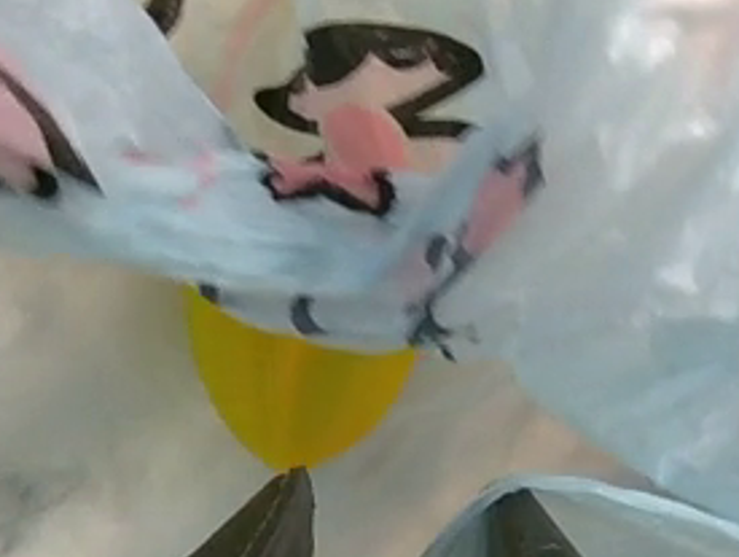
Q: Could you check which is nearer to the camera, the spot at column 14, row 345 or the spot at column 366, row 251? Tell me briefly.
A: The spot at column 366, row 251 is nearer.
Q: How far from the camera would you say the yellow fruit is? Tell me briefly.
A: I'd say 0.242 metres.
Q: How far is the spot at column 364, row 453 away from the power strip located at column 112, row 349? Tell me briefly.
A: I can't answer that: there isn't a power strip in the photo.
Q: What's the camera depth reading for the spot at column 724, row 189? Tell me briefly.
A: The depth is 0.118 metres.
